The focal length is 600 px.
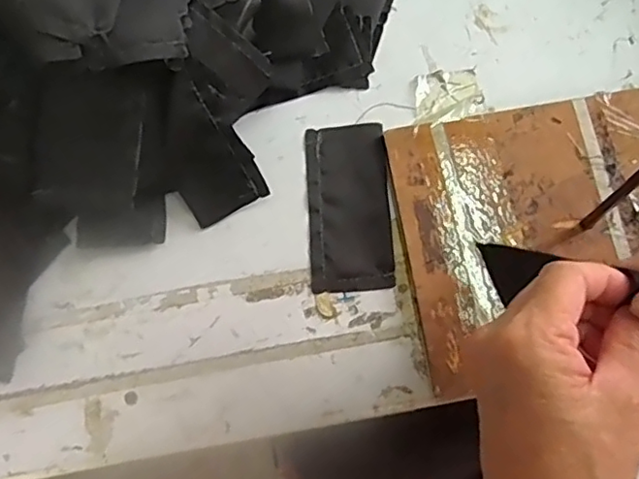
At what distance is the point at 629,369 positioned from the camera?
218 mm

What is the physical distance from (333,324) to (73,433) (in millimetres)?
172

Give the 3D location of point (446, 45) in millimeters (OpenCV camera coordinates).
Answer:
(95, -145, 431)

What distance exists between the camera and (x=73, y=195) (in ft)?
1.247

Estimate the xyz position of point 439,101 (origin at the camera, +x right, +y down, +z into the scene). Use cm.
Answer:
(8.7, -10.0, 42.0)

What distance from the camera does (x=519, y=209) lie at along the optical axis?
38.7 centimetres

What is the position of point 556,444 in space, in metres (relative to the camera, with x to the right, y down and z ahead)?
(0.082, 0.070, 0.203)

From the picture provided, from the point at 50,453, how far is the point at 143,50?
0.818 ft

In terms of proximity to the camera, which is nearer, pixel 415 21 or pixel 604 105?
pixel 604 105

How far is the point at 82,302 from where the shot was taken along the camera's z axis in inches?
16.11

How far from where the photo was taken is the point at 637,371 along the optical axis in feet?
0.713

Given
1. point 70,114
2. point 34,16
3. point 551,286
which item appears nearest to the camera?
point 551,286

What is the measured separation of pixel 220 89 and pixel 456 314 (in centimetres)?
20.9

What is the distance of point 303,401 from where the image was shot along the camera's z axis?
0.382m

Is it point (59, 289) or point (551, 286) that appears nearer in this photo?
point (551, 286)

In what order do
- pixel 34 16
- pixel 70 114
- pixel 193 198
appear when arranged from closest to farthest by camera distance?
pixel 34 16 < pixel 70 114 < pixel 193 198

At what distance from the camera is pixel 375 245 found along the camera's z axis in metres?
0.400

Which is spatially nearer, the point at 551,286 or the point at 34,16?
the point at 551,286

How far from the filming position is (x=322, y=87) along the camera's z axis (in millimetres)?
431

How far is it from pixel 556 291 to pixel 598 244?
0.606ft

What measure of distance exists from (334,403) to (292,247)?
0.103 m

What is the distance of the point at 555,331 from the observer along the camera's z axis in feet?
0.690

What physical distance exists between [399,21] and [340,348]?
0.241m
